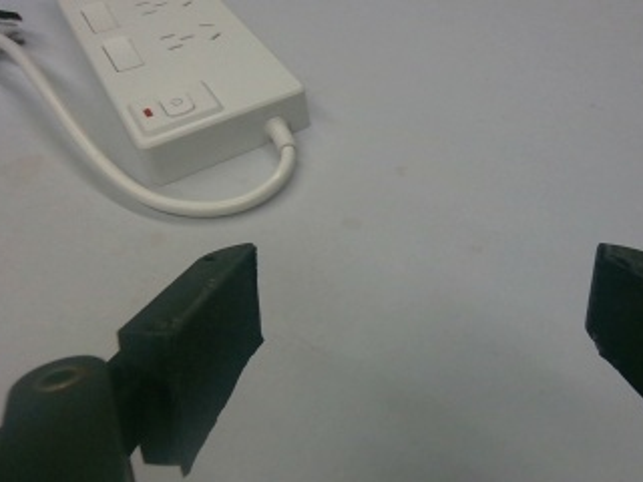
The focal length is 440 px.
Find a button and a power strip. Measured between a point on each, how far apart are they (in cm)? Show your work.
Button: at (119, 47), depth ≈ 23.7 cm
Power strip: at (197, 85), depth ≈ 22.0 cm
Offset across the image ≈ 5.8 cm
Depth offset = 23.7 − 22.0 = 1.7 cm
Total distance = √(offset across the image² + depth offset²) = √(5.8² + 1.7²) = 6.0 cm
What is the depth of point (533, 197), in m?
0.22
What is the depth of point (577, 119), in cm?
26.2
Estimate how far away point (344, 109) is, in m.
0.26
